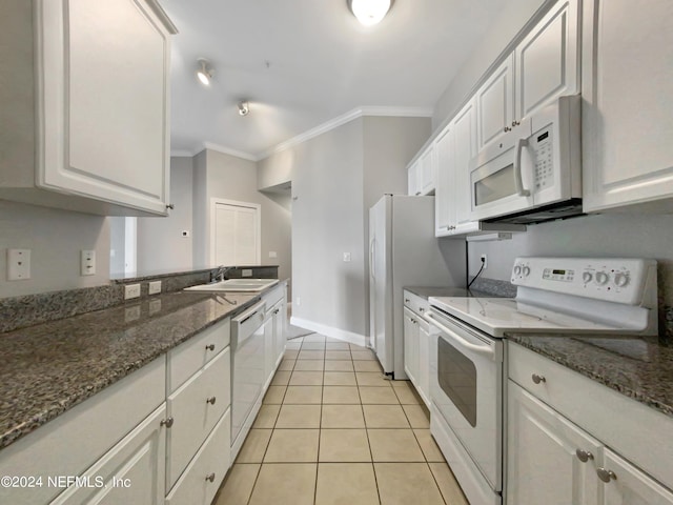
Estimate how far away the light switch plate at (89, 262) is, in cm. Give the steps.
Edges: (88, 249), (88, 275)
True size ≈ 12.3 cm
Apparent size = 275 − 249 = 26 px
Focal length ≈ 260 px
Depth = focal length × true size ÷ apparent size = 260 × 12.3 ÷ 26 = 123.0 cm
